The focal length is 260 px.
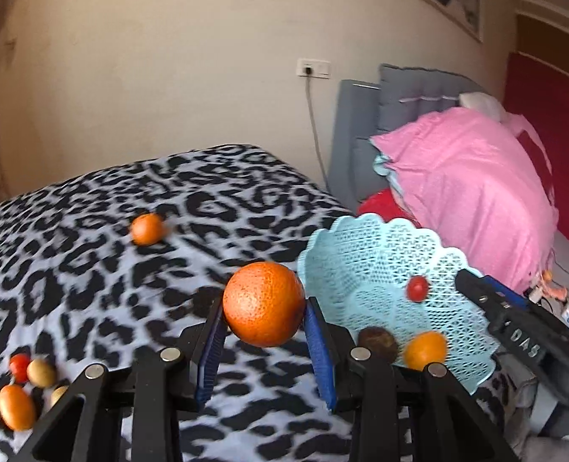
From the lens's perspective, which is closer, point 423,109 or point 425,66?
point 423,109

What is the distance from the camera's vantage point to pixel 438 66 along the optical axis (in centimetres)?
139.4

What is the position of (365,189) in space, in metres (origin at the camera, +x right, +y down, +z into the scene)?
(0.414, -0.213, 1.281)

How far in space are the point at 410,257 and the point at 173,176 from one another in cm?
39.1

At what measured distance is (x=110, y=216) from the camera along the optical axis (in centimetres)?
31.2

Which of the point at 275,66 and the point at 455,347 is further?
the point at 275,66

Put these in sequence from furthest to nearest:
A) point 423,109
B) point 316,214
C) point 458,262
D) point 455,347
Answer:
point 423,109, point 316,214, point 458,262, point 455,347

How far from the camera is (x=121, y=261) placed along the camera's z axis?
0.251 m

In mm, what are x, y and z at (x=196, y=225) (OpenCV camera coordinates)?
(-110, -7, 317)

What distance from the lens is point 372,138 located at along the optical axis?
1.184 m

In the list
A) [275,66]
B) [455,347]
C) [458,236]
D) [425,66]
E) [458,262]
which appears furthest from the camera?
[425,66]

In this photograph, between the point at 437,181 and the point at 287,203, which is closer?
the point at 287,203

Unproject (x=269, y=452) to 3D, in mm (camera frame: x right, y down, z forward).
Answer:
(-7, 158, 136)

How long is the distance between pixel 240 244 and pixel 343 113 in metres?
1.184

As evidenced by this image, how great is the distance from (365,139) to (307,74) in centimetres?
43.6

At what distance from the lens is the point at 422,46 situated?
49.23 inches

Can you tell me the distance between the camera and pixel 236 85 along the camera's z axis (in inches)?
39.41

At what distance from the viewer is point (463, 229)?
2.610 feet

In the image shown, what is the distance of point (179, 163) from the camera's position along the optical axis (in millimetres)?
456

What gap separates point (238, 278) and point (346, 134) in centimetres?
131.2

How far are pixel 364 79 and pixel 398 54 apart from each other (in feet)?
1.165

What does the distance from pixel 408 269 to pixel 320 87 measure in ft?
3.835

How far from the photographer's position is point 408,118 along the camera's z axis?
117.2cm
